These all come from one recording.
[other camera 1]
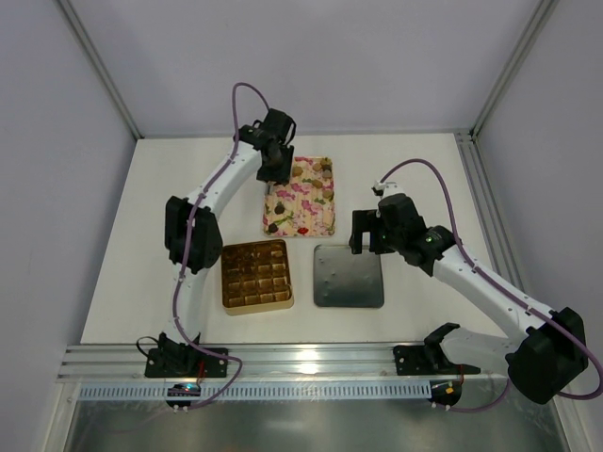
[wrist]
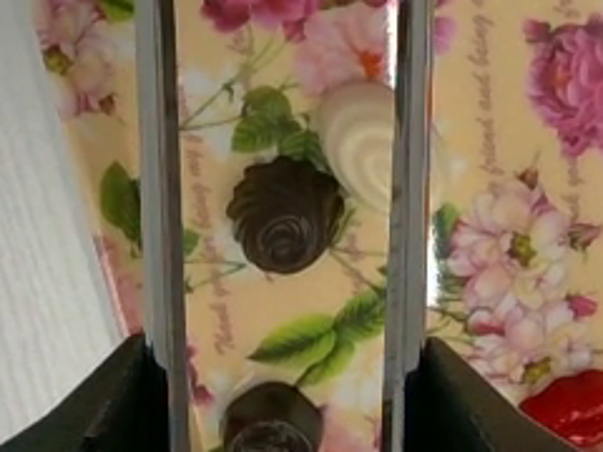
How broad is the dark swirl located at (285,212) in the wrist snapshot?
1.1 inches.

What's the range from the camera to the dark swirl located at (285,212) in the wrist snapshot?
9.4 inches.

